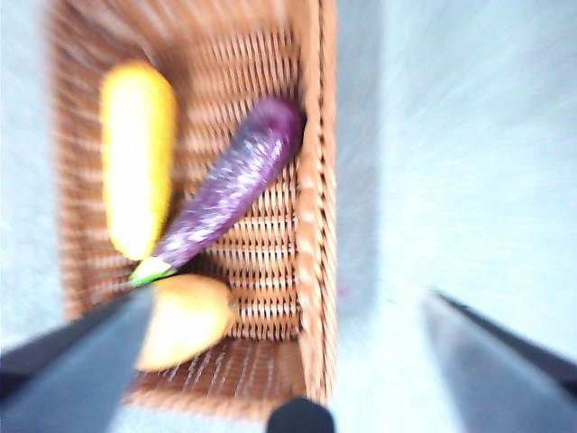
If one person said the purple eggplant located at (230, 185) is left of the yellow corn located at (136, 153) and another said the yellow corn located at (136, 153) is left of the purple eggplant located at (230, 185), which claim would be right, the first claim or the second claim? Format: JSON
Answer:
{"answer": "the second claim"}
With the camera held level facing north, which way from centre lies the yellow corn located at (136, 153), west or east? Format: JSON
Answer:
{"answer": "west"}
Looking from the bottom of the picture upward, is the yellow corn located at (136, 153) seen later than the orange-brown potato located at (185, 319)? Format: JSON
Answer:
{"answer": "yes"}
